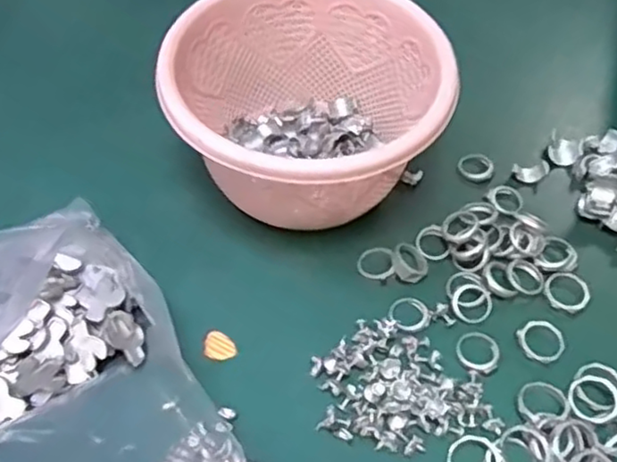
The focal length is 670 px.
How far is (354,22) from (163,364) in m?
0.23

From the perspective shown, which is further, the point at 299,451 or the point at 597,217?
the point at 597,217

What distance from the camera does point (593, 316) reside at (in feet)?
1.18

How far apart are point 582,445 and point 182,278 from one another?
218 mm

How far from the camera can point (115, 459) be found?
310mm

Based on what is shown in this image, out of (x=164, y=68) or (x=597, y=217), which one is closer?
(x=164, y=68)

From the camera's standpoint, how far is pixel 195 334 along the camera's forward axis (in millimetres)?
351

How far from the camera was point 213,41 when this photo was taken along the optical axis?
0.39m

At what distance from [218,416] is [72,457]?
0.225 feet

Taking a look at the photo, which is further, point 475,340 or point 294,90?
point 294,90

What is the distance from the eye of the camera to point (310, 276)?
368 mm

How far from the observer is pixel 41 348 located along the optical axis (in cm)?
32.1

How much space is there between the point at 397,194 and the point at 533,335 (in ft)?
0.38

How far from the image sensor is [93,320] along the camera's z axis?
0.33 meters

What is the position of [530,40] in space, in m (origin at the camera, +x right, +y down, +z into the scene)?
(0.172, -0.147, 0.518)

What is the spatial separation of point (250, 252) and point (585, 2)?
0.35 metres

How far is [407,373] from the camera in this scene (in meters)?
0.33

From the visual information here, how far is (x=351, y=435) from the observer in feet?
1.04

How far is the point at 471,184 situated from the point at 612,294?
0.341 ft

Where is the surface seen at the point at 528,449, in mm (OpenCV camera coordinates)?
(103, 102, 313)

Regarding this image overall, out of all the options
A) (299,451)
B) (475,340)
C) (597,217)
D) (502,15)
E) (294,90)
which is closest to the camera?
(299,451)

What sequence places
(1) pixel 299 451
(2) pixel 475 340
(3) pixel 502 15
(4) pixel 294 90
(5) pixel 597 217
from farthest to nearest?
1. (3) pixel 502 15
2. (4) pixel 294 90
3. (5) pixel 597 217
4. (2) pixel 475 340
5. (1) pixel 299 451

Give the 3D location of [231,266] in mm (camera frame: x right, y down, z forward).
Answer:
(-43, 20, 374)
